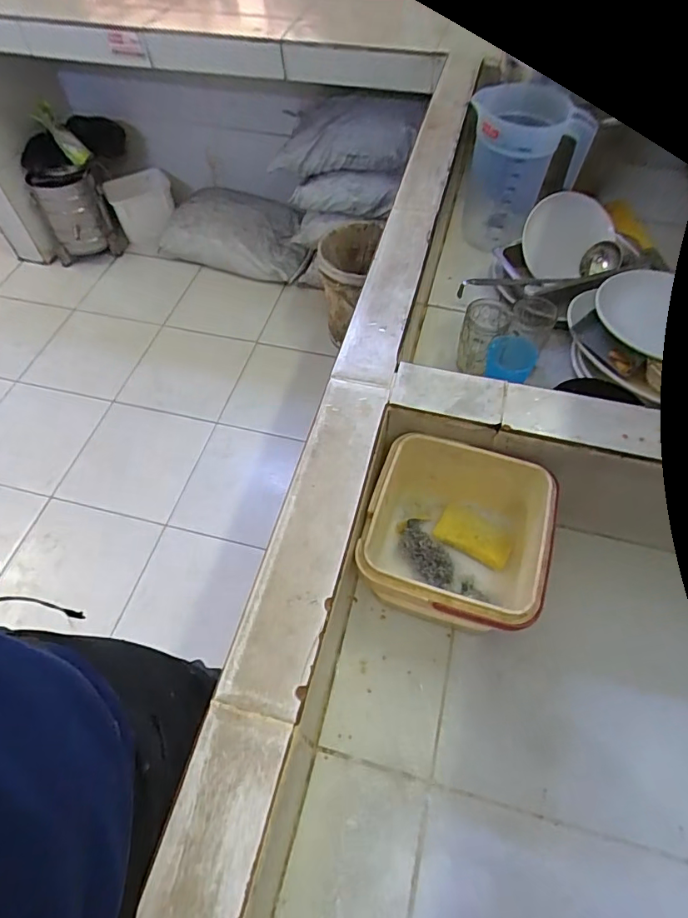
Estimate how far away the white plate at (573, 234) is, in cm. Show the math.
Opposite edges: (521, 236), (616, 236)
Physical span ~ 18.8 cm
Span in the image = 616 - 521 = 95 px
Focal length ~ 500 px
Depth = focal length * physical span / span in the image = 500 * 18.8 / 95 = 98.9 cm
